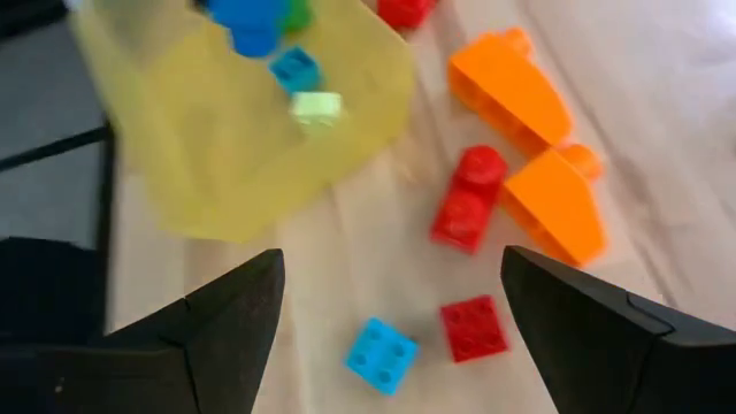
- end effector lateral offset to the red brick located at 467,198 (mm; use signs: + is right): +48
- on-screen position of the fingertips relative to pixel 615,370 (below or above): above
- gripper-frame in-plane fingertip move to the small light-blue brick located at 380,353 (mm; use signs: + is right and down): [-3, +99]
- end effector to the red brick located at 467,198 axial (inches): 4.3
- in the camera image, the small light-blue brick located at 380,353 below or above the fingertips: below
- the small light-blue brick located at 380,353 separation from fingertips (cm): 12.3
